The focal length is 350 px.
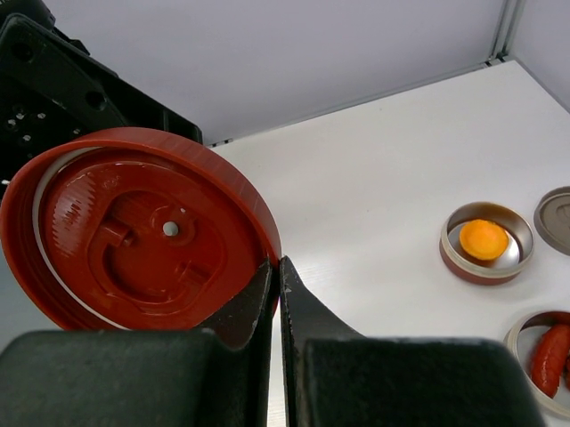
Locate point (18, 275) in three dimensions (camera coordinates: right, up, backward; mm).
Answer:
(-117, -26, -152)

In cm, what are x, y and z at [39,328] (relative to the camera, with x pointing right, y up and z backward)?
(-43.2, -19.8, -60.7)

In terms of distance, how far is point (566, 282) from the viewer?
18.54 inches

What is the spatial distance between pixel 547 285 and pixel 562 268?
0.036m

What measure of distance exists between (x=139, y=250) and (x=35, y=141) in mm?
92

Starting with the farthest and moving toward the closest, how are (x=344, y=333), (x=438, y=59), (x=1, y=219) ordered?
1. (x=438, y=59)
2. (x=1, y=219)
3. (x=344, y=333)

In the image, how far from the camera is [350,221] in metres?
0.598

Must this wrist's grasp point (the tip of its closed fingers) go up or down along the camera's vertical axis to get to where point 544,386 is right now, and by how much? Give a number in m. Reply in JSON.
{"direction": "down", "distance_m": 0.172}

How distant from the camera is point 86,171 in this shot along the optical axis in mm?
139

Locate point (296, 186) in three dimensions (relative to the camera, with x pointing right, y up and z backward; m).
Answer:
(0.021, 0.057, -0.666)

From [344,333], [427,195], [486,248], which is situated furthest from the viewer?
[427,195]

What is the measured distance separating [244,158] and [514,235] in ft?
1.647

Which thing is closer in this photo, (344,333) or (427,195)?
(344,333)

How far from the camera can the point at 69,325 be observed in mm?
161

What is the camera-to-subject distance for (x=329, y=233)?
0.594 metres

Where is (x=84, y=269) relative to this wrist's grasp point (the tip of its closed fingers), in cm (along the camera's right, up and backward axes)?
(-8.9, -0.5, -1.1)

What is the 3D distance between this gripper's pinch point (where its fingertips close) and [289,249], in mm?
445

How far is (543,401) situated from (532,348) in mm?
70

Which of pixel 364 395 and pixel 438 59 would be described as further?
pixel 438 59

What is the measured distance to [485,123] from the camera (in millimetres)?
649

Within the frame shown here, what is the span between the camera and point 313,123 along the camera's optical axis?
75.0 centimetres

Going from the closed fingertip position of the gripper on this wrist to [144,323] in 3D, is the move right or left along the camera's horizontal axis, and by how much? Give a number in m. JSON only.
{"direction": "left", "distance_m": 0.063}

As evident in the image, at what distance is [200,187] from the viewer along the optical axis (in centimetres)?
13.5

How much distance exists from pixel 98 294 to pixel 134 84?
0.660m

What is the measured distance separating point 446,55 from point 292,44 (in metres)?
0.351

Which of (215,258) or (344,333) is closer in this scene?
(344,333)

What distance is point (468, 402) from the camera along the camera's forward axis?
30mm
